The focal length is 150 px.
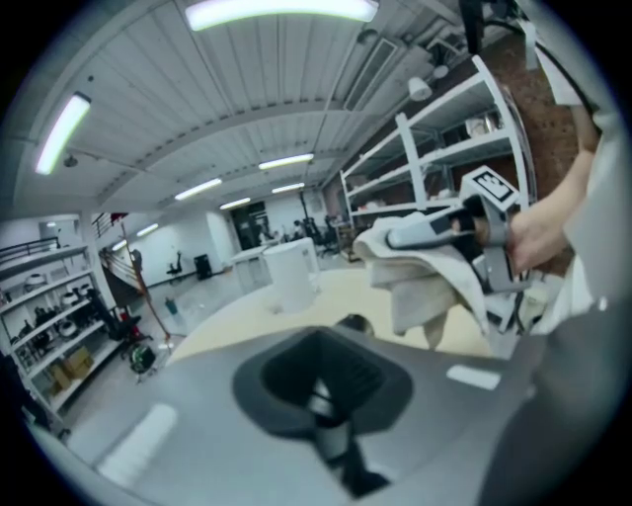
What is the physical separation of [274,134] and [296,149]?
35.18 inches

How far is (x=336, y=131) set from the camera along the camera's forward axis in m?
2.570

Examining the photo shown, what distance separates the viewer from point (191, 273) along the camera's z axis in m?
3.829

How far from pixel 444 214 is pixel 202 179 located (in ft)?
14.232

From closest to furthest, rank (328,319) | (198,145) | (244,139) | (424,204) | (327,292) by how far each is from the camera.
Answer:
(328,319), (327,292), (424,204), (198,145), (244,139)

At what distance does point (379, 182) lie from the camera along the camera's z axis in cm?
196.0

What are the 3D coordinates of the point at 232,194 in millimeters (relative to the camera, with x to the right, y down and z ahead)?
(-2773, -1951, 4277)

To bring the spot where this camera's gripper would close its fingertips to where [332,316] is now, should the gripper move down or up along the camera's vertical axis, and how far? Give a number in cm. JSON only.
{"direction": "down", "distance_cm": 15.0}

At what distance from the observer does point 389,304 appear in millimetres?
437

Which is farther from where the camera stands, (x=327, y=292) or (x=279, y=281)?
(x=327, y=292)

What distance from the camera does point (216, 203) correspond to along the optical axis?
4157mm

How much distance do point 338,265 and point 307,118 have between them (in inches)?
110.96

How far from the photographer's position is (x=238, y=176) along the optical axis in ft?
10.724

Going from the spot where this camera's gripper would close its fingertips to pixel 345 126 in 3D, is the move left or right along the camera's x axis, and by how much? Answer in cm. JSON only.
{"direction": "right", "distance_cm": 53.5}

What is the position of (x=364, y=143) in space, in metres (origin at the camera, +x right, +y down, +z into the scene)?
(0.997, -2.331, 2.646)

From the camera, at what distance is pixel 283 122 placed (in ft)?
6.448

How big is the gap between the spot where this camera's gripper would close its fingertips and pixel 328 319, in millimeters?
375

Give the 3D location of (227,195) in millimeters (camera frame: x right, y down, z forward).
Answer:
(-2948, -1928, 4256)

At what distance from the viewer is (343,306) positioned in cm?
49.7

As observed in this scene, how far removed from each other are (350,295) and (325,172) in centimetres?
475.9

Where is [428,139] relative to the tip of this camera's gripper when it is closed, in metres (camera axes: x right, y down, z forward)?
(1.405, -1.517, 1.250)

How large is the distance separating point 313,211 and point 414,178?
3551 mm

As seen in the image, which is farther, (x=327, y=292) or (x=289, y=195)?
(x=289, y=195)

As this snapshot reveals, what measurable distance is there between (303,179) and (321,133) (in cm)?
184.9

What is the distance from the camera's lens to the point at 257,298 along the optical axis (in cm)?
69.9

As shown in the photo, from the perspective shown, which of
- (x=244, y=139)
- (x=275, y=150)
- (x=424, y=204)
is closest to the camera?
(x=424, y=204)

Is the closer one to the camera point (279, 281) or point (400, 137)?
point (279, 281)
